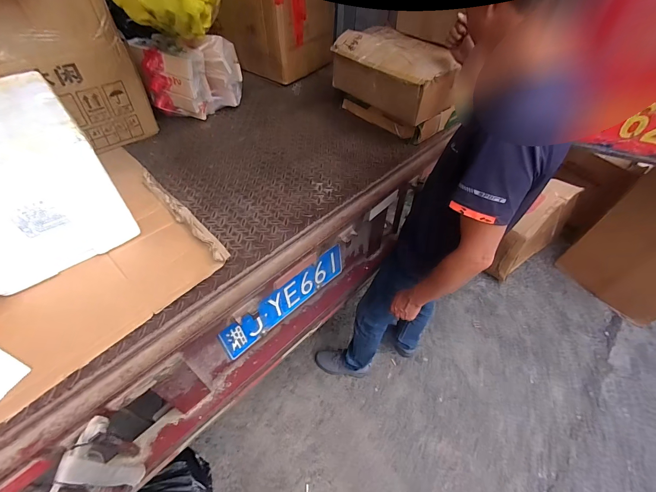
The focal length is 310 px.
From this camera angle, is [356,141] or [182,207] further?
[356,141]

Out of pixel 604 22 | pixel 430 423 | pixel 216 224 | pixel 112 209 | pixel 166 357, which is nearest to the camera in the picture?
pixel 166 357

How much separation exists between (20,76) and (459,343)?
186.2 cm

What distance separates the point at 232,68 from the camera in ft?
3.619

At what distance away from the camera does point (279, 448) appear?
1.302 metres

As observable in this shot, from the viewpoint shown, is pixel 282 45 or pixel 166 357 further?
pixel 282 45

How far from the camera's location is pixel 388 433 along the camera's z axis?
1.344 metres

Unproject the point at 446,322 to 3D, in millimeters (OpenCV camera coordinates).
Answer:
(629, 403, 1662)

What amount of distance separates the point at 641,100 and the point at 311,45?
1126 mm

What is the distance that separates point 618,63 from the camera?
3.110 feet

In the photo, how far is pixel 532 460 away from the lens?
128.5cm

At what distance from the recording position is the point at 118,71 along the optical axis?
2.938 ft

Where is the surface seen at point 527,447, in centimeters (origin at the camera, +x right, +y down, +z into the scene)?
(83.5, 84.4, 131.4)

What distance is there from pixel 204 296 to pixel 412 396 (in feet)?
3.772

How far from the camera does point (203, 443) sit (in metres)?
1.300

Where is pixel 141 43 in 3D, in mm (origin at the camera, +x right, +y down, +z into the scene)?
(-595, -647, 1003)

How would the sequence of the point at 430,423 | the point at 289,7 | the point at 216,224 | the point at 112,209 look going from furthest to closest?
1. the point at 430,423
2. the point at 289,7
3. the point at 216,224
4. the point at 112,209

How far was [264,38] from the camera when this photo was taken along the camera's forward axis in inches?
48.35

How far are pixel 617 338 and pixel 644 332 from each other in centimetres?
16.5

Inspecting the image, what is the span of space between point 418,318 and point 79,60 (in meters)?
1.418

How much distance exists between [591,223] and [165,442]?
2.195 metres

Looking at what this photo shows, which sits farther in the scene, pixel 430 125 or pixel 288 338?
pixel 430 125

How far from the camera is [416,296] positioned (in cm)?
83.0
